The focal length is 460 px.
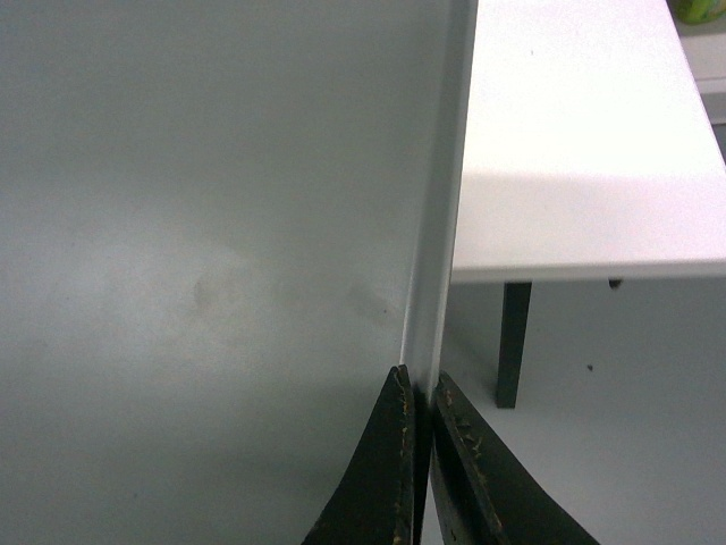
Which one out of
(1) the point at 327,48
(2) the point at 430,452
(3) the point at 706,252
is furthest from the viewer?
(3) the point at 706,252

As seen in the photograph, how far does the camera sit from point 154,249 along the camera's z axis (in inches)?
4.93

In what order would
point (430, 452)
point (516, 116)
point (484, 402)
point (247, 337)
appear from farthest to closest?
1. point (484, 402)
2. point (516, 116)
3. point (247, 337)
4. point (430, 452)

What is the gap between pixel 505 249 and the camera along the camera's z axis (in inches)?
10.39

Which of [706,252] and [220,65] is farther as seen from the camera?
[706,252]

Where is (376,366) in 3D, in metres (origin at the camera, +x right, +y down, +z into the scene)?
(0.001, 0.021, 0.110)

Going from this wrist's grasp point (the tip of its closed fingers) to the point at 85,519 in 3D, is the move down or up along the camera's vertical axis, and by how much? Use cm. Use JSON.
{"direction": "down", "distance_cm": 3.5}

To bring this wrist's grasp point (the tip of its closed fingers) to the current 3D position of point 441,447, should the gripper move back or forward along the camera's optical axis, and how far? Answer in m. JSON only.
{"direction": "back", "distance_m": 0.021}

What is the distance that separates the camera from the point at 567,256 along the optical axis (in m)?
0.26

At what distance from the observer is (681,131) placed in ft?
0.92

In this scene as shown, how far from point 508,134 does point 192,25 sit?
212 mm

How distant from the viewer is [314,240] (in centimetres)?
12.1

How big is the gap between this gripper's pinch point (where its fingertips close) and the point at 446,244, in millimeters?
32

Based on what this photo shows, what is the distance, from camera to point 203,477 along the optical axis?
108 millimetres

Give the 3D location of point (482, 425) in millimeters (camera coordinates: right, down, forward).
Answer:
(19, 25, 80)

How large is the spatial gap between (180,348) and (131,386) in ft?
0.05

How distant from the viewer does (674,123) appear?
28.3cm

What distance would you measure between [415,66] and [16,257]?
131 millimetres

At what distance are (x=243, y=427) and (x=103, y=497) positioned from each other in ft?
0.13

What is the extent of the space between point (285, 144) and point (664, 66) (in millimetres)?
300

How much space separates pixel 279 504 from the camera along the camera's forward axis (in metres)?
0.10

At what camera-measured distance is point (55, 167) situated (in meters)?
0.14

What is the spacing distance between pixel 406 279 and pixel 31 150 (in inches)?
5.06

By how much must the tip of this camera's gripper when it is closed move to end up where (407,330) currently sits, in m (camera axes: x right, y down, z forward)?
(-0.001, -0.011, 0.009)

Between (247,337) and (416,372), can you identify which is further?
(247,337)

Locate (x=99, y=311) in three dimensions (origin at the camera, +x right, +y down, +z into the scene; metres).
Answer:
(-0.074, 0.008, 0.122)

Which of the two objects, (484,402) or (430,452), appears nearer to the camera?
(430,452)
